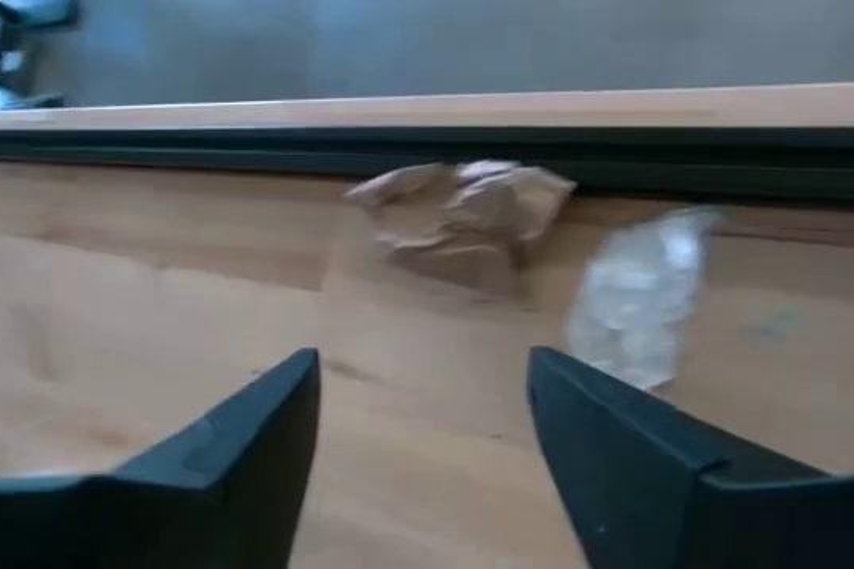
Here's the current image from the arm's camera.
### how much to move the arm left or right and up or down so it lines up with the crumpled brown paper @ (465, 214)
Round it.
2cm right and 1cm up should do it.

